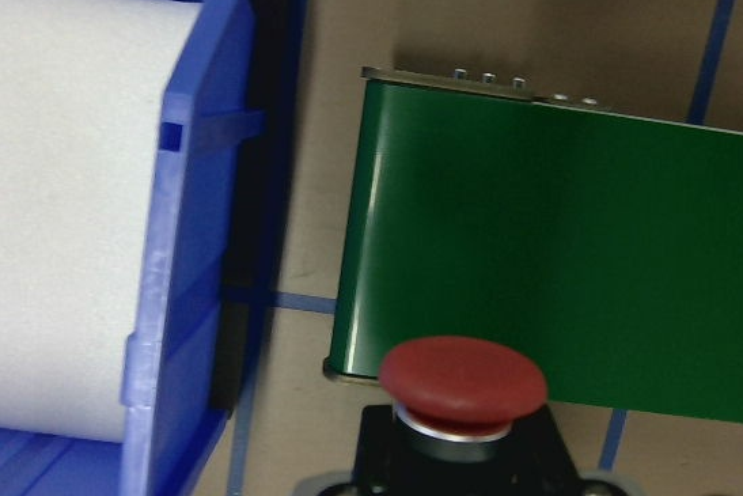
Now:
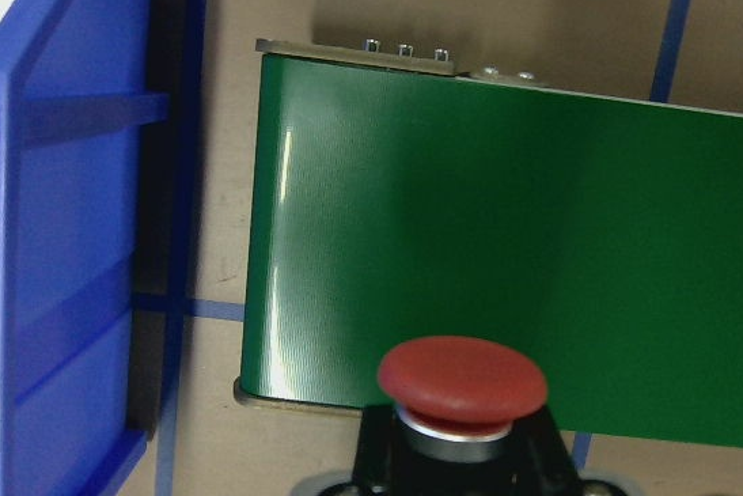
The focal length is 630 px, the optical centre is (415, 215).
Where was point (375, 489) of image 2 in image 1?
on the gripper
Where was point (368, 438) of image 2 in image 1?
on the gripper
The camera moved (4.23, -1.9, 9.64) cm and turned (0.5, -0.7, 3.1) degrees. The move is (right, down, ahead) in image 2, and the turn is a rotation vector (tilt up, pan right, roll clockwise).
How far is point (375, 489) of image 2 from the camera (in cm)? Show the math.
Same point in image 1: it moves with the camera, so can't triangulate
Estimated depth ≈ 11.8 cm
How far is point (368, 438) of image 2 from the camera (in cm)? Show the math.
Same point in image 1: it moves with the camera, so can't triangulate
Estimated depth ≈ 13.9 cm
